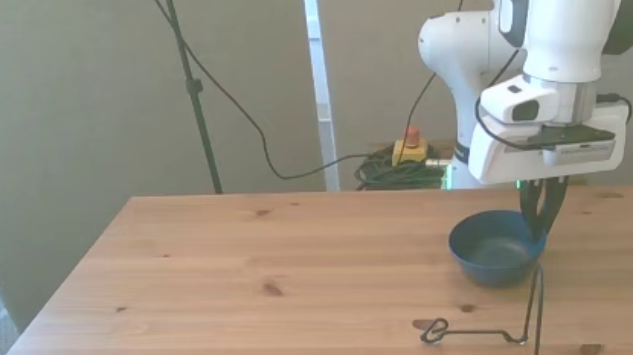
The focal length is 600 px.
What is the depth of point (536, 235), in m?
0.772
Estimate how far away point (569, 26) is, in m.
0.613
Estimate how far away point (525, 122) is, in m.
0.659
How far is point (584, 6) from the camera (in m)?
0.603
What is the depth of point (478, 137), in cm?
69.1
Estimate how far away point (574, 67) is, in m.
0.636
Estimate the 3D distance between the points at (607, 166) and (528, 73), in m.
0.169
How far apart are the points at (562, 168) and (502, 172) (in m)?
0.080
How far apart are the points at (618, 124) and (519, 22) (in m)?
0.172
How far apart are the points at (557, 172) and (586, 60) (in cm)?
14.2
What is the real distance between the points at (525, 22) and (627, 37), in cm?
13.6
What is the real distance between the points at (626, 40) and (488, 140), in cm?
21.7
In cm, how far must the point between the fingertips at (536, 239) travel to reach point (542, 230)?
2.0
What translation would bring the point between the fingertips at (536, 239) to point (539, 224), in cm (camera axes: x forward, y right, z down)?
-2.5, -0.2, -2.0
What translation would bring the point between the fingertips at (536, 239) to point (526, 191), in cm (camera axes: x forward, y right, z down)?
-3.8, -2.0, -6.2
